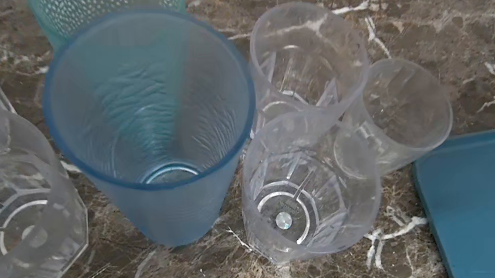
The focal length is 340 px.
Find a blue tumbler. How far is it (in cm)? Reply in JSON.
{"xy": [149, 90], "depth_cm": 19.6}
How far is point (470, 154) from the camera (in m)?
0.337
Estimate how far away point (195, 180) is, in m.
0.130
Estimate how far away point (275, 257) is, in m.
0.258
